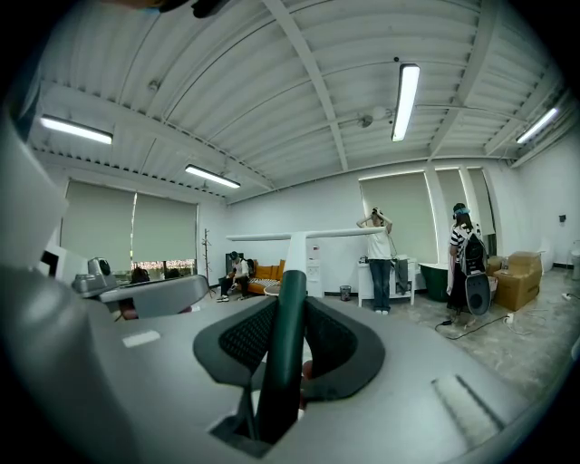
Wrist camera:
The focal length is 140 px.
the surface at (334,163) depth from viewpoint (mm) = 2536
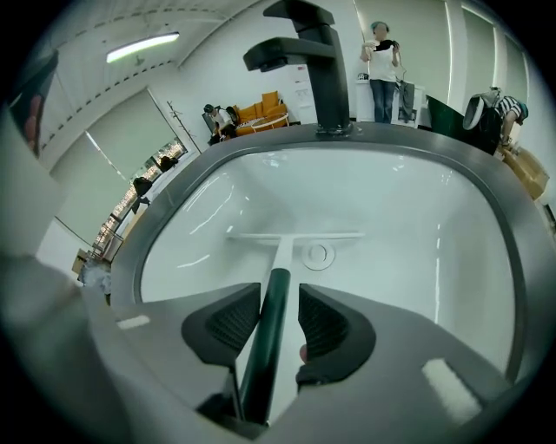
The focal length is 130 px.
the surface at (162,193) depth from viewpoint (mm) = 251
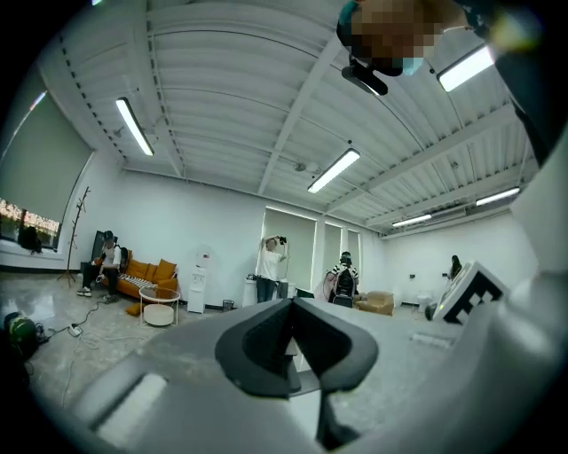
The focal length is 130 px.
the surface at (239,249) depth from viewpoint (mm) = 2628
